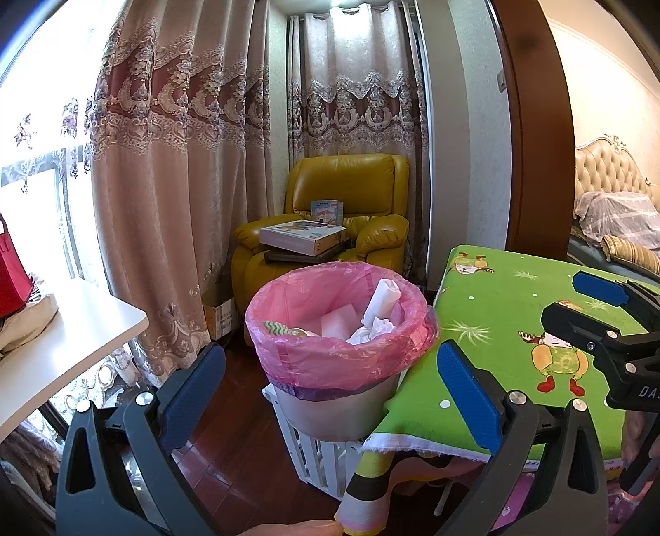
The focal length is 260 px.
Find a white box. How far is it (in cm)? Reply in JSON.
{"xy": [303, 237], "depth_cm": 109.6}
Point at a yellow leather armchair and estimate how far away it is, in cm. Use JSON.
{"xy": [370, 183], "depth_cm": 152.3}
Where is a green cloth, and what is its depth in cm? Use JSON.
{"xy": [496, 296], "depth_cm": 39.0}
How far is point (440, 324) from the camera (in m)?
0.34
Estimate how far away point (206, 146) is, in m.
1.07
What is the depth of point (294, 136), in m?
1.79
